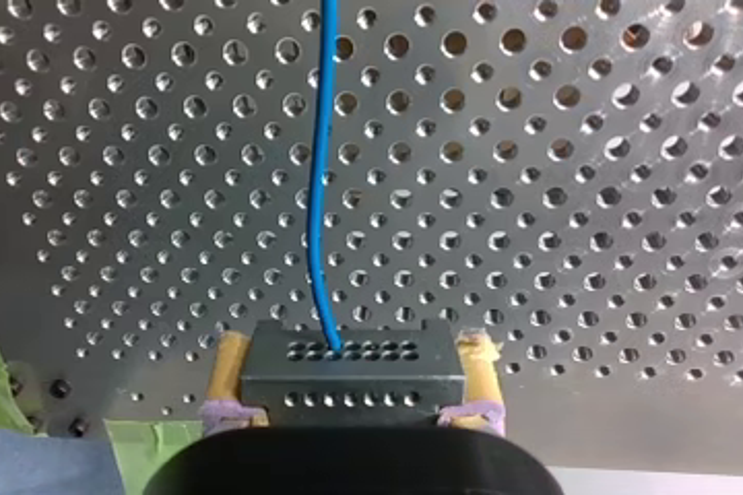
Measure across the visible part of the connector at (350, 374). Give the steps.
True span ~ 3.8 cm
Edges: (242, 374), (461, 374)
Span in the image = 461 - 242 = 219 px
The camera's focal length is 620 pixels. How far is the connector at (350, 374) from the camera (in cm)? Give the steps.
Depth = focal length * true span / span in the image = 620 * 3.8 / 219 = 10.8 cm
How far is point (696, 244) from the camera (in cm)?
24.9
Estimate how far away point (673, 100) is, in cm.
21.9
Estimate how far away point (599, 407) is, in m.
0.30
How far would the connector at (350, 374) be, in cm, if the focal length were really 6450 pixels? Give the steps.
Depth = focal length * true span / span in the image = 6450 * 3.8 / 219 = 111.9 cm
